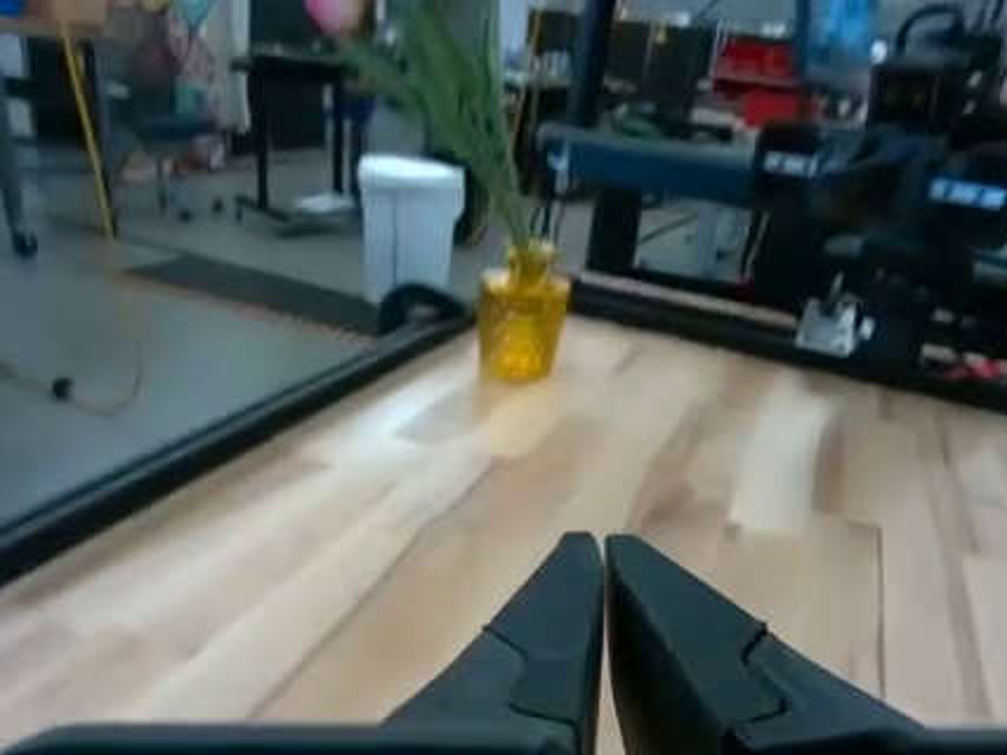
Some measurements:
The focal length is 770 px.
Q1. Any idea how wide the yellow vase is (cm)? A rough figure will do.
A1. About 7 centimetres across.

Q2. The length of the yellow vase is what (cm)? A rough figure will do.
A2. Around 10 centimetres long.

Q3. How far is the yellow vase from me, looking through this camera (cm)? A rough figure will do.
A3. The yellow vase sits about 59 centimetres away.

